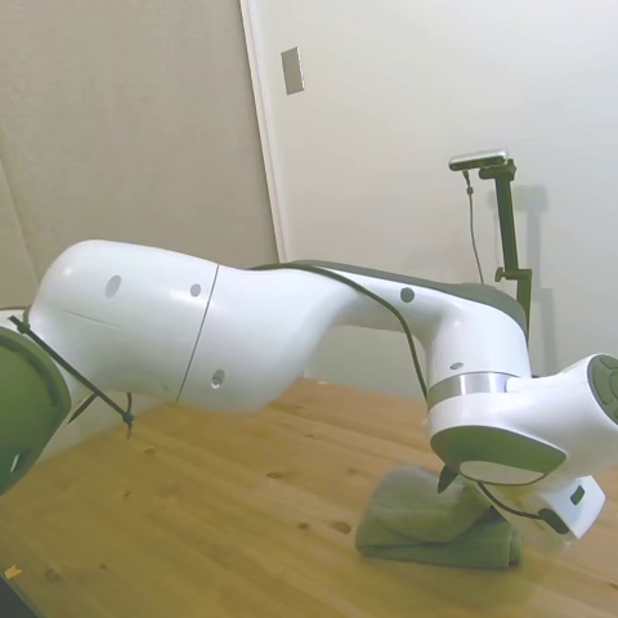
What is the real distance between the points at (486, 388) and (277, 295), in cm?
19.0
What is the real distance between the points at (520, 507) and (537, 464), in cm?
17.7
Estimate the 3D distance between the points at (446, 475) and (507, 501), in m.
0.098
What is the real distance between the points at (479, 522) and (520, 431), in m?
0.297
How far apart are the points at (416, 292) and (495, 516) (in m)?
0.328
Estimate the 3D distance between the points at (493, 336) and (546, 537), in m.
0.255
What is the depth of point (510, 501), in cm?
55.9
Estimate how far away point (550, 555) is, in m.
0.548
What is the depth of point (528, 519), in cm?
55.0
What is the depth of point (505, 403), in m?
0.407
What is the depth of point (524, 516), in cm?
55.3
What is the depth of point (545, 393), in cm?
40.5
